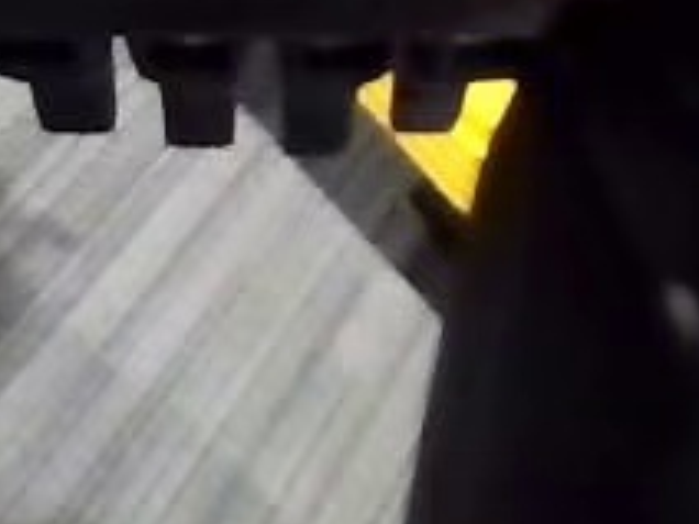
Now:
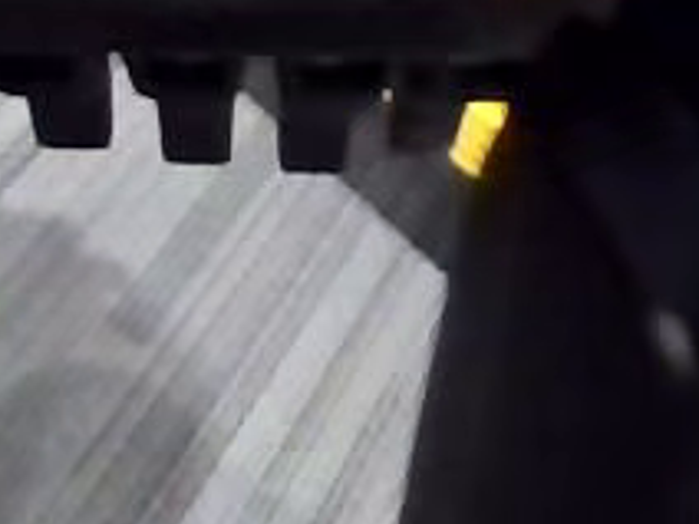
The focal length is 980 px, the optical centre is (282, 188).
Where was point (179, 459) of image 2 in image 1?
[14, 326]
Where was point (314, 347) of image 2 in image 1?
[164, 227]
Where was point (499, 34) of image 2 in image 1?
on the gripper
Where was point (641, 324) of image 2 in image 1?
on the gripper
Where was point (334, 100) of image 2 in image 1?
on the gripper
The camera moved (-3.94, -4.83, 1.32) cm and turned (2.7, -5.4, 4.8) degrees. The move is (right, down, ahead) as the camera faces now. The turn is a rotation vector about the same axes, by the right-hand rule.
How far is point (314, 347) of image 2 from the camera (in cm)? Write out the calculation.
In image 1: (164, 227)
Lens distortion: small
Without the rotation = (164, 227) rotated by (-2.7, 5.4, -4.8) degrees = (262, 279)
Parallax in y = 279 - 347 = -68 px
Pixels from centre = 279 - 188 = 91 px
Depth = (focal length * move down - pixels from centre * move ahead) / parallax = (980 * (-4.83) - 91 * 1.32) / (-68) = (-4733.4 - 120.12) / (-68) = -4853.52 / (-68) = 71.4 cm
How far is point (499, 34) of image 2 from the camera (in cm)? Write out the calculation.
In image 1: it moves with the camera, so can't triangulate
Depth ≈ 6.8 cm
